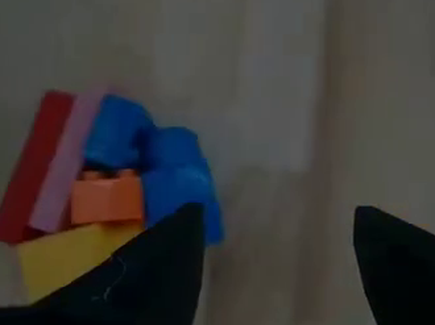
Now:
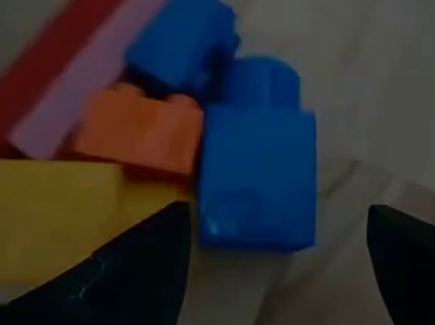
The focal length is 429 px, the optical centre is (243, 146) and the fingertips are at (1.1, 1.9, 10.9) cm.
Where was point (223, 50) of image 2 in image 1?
[143, 132]
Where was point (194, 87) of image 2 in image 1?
[130, 162]
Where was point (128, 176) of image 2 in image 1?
[107, 227]
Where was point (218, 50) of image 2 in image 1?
[139, 133]
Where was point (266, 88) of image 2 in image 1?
[176, 151]
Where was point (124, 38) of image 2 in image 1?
[78, 142]
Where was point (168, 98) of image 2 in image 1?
[116, 174]
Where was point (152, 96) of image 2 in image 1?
[106, 176]
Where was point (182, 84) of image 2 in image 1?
[122, 163]
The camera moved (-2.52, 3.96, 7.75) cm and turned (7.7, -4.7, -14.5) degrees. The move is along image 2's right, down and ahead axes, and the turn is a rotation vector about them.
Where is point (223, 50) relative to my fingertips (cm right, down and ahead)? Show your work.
Match in image 1: (143, 132)
Lens distortion: small
With the camera's turn undone = (143, 132) rotated by (-7.7, 4.7, 14.5) degrees = (178, 169)
Parallax in y = 169 - 50 = 119 px
Pixels from centre = 169 - 146 = 23 px
Depth = (focal length * move down - pixels from centre * move ahead) / parallax = (429 * 3.96 - 23 * 7.75) / 119 = (1698.84 - 178.25) / 119 = 1520.59 / 119 = 12.8 cm
Right of the camera = (x - centre x) * depth / focal length = (223 - 243) * 12.8 / 429 = -0.6 cm
Down from the camera = (y - centre y) * depth / focal length = (50 - 146) * 12.8 / 429 = -2.9 cm
Offset = (right, down, depth) - fingertips = (-0.6, -2.9, 12.8) - (1.1, 1.9, 10.9) = (-1.7, -4.8, 1.9) cm
Between the fingers? no
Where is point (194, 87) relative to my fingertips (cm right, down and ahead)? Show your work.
Match in image 1: (130, 162)
Lens distortion: small
With the camera's turn undone = (130, 162) rotated by (-7.7, 4.7, 14.5) degrees = (158, 195)
Parallax in y = 195 - 87 = 108 px
Pixels from centre = 195 - 146 = 49 px
Depth = (focal length * move down - pixels from centre * move ahead) / parallax = (429 * 3.96 - 49 * 7.75) / 108 = (1698.84 - 379.75) / 108 = 1319.09 / 108 = 12.2 cm
Right of the camera = (x - centre x) * depth / focal length = (194 - 243) * 12.2 / 429 = -1.4 cm
Down from the camera = (y - centre y) * depth / focal length = (87 - 146) * 12.2 / 429 = -1.7 cm
Offset = (right, down, depth) - fingertips = (-1.4, -1.7, 12.2) - (1.1, 1.9, 10.9) = (-2.5, -3.6, 1.3) cm
Between the fingers? no
